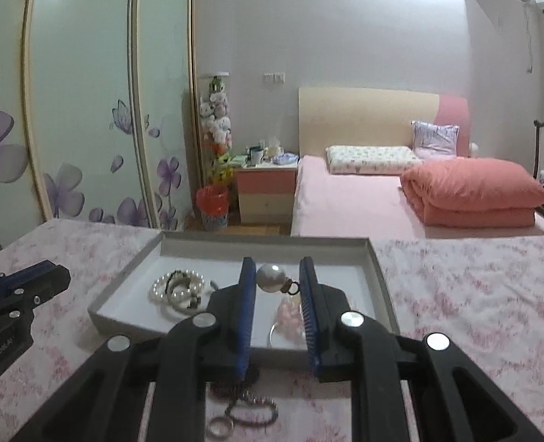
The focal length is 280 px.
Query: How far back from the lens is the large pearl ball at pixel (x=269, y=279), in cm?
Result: 12.3 centimeters.
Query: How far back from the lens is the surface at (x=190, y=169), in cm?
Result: 225.8 centimeters.
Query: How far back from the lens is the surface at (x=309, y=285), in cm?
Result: 10.1 centimeters.
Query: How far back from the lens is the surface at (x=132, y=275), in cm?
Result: 35.7 centimeters.
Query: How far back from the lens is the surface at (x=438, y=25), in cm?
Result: 166.3 centimeters.
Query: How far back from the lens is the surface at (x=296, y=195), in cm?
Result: 163.3 centimeters.
